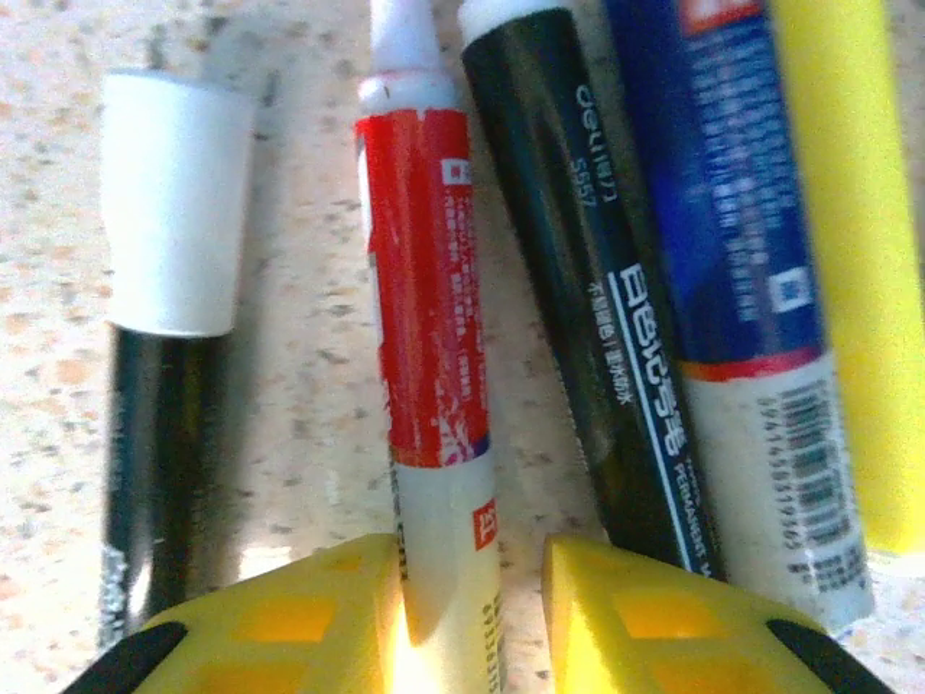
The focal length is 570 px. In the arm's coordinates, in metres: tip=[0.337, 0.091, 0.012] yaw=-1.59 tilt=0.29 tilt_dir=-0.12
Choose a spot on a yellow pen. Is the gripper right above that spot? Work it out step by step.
Yellow pen: at (852, 260)
Going straight down, the gripper lands at: (472, 563)
Gap right in the image ~ 0.048 m
Gap up in the image ~ 0.049 m
Image right, in the arm's axes = (cos(yaw), sin(yaw)) = (cos(-1.59), sin(-1.59)) = (-0.019, -1.000)
Image up, in the arm's axes = (-sin(yaw), cos(yaw)) = (1.000, -0.019)
Move = gap right * image right + gap up * image up = 0.048 * (-0.019, -1.000) + 0.049 * (1.000, -0.019) = (0.048, -0.049) m
Goal = tip + move = (0.337, 0.091) + (0.048, -0.049) = (0.385, 0.042) m
Length of the move = sqrt(0.048**2 + (-0.049)**2) = 0.069 m
Lined up (within 0.02 m)? 0.069 >= 0.02, so no
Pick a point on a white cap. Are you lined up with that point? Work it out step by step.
White cap: at (174, 203)
Going straight down, the gripper lands at: (472, 563)
Gap right in the image ~ -0.036 m
Gap up in the image ~ 0.057 m
Image right, in the arm's axes = (cos(yaw), sin(yaw)) = (cos(-1.59), sin(-1.59)) = (-0.019, -1.000)
Image up, in the arm's axes = (-sin(yaw), cos(yaw)) = (1.000, -0.019)
Move = gap right * image right + gap up * image up = -0.036 * (-0.019, -1.000) + 0.057 * (1.000, -0.019) = (0.058, 0.035) m
Goal = tip + move = (0.337, 0.091) + (0.058, 0.035) = (0.395, 0.126) m
Length of the move = sqrt(0.058**2 + 0.035**2) = 0.068 m
Lined up (within 0.02 m)? 0.068 >= 0.02, so no
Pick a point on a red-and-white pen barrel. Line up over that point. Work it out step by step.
Red-and-white pen barrel: at (427, 320)
Going straight down, the gripper lands at: (472, 563)
Gap right in the image ~ -0.006 m
Gap up in the image ~ 0.042 m
Image right, in the arm's axes = (cos(yaw), sin(yaw)) = (cos(-1.59), sin(-1.59)) = (-0.019, -1.000)
Image up, in the arm's axes = (-sin(yaw), cos(yaw)) = (1.000, -0.019)
Move = gap right * image right + gap up * image up = -0.006 * (-0.019, -1.000) + 0.042 * (1.000, -0.019) = (0.042, 0.005) m
Goal = tip + move = (0.337, 0.091) + (0.042, 0.005) = (0.379, 0.096) m
Length of the move = sqrt(0.042**2 + 0.005**2) = 0.042 m
Lined up before the move (within 0.02 m)? 0.042 >= 0.02, so no
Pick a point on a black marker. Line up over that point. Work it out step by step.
Black marker: at (578, 289)
Going straight down, the gripper lands at: (472, 563)
Gap right in the image ~ 0.014 m
Gap up in the image ~ 0.045 m
Image right, in the arm's axes = (cos(yaw), sin(yaw)) = (cos(-1.59), sin(-1.59)) = (-0.019, -1.000)
Image up, in the arm's axes = (-sin(yaw), cos(yaw)) = (1.000, -0.019)
Move = gap right * image right + gap up * image up = 0.014 * (-0.019, -1.000) + 0.045 * (1.000, -0.019) = (0.045, -0.015) m
Goal = tip + move = (0.337, 0.091) + (0.045, -0.015) = (0.382, 0.076) m
Length of the move = sqrt(0.045**2 + (-0.015)**2) = 0.047 m
Lined up before the move (within 0.02 m)? 0.047 >= 0.02, so no
